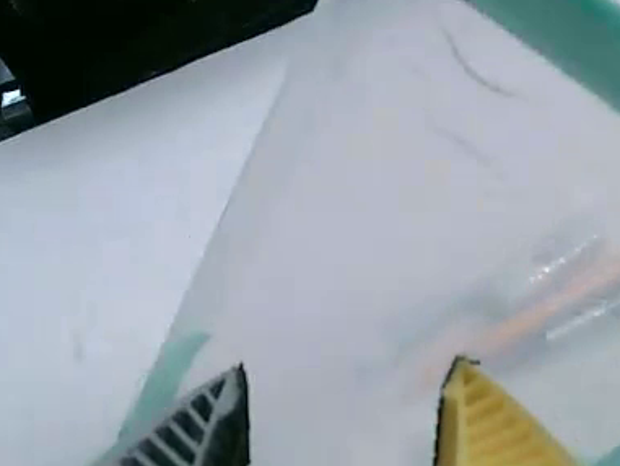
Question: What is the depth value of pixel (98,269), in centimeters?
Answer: 42.4cm

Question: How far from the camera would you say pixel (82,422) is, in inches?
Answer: 13.8in

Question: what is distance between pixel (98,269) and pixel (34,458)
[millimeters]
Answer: 119mm

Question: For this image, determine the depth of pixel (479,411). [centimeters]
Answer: 11.6cm

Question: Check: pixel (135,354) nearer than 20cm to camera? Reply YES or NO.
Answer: NO

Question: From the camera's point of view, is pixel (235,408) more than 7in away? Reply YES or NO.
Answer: NO

